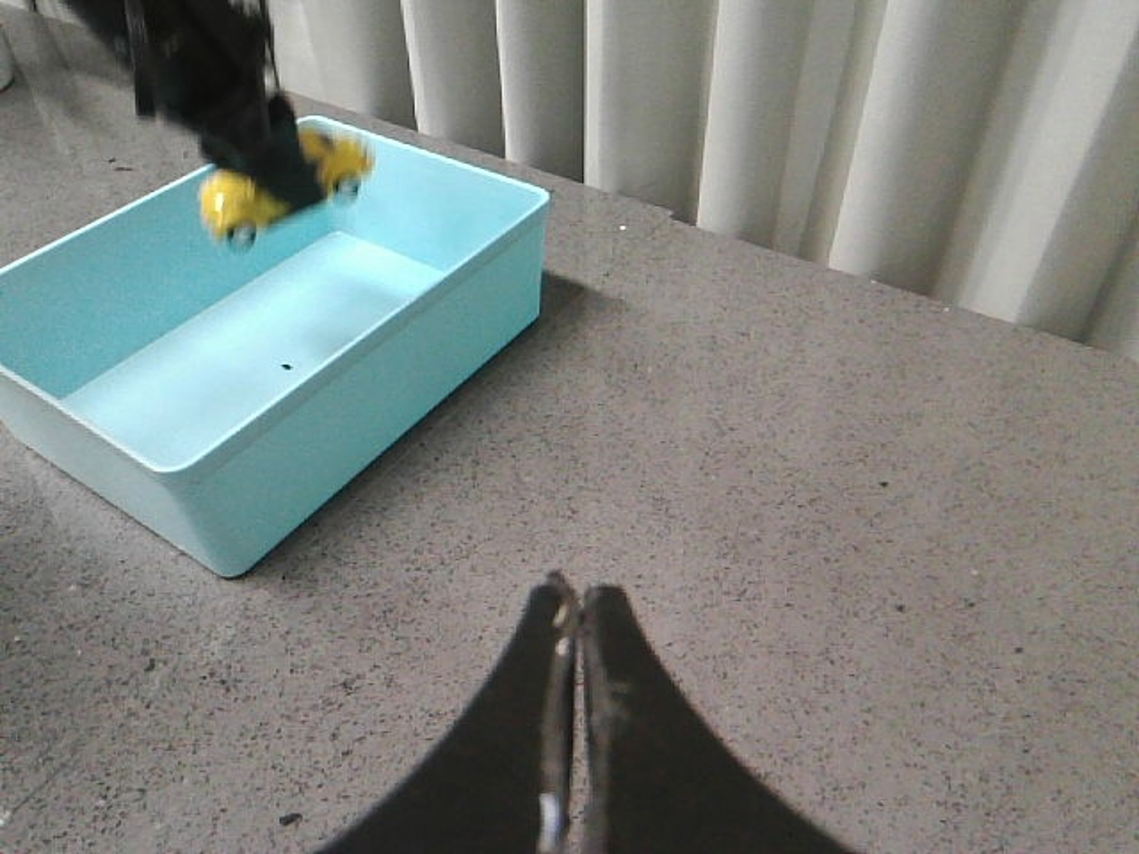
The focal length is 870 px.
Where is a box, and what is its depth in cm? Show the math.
Position in the image: (426, 354)
Edges: (64, 471), (430, 153)
Size in the image = √((430 − 64)² + (471 − 153)²) = 485 px
Real size ≈ 32.2 cm
Depth = focal length × real size / size in the image = 870 × 32.2 / 485 = 57.8 cm
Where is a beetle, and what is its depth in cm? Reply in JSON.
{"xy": [234, 201], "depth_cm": 50.2}
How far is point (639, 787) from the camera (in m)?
0.070
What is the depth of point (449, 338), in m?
0.562
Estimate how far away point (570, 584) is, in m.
0.484
